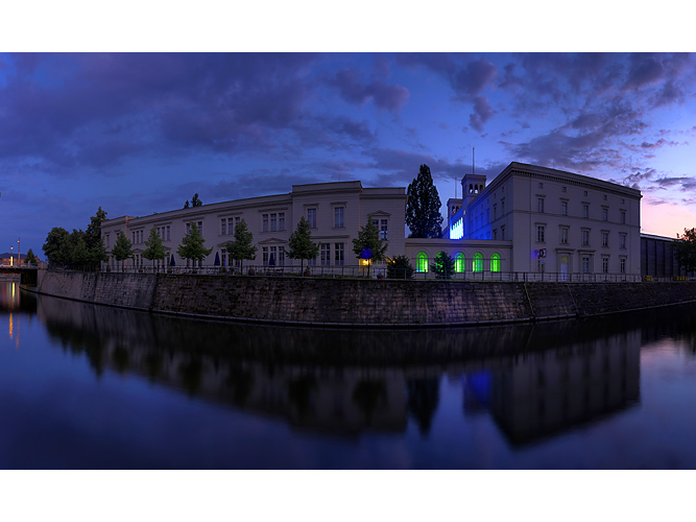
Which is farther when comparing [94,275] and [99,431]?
[94,275]

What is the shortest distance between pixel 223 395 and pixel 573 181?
43.6 metres

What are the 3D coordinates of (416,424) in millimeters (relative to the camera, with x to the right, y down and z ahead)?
(1446, 3480, 10111)

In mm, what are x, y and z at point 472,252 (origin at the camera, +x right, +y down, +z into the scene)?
(11116, -808, 43050)

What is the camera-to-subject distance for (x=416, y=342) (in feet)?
66.0

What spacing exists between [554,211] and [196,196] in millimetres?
50579

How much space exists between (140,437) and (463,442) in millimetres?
6318

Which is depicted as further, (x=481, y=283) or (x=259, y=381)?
(x=481, y=283)

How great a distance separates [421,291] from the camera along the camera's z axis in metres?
24.6

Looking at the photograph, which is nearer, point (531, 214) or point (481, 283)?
point (481, 283)

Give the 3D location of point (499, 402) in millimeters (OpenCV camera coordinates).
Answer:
(3700, 3482, 11772)

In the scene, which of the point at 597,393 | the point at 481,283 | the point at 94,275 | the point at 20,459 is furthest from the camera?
the point at 94,275

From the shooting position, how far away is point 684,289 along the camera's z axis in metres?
43.8

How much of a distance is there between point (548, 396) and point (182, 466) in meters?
9.01

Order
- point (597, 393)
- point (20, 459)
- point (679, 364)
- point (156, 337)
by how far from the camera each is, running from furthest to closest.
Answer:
point (156, 337) > point (679, 364) > point (597, 393) > point (20, 459)

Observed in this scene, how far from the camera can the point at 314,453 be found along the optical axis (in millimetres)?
8497

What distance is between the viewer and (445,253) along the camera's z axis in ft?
127

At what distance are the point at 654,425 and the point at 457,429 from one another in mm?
4129

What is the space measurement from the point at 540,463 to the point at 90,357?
1570 cm

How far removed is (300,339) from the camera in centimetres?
2044

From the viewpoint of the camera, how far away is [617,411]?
10.9 metres

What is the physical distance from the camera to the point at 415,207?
193 ft

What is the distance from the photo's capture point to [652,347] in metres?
20.0
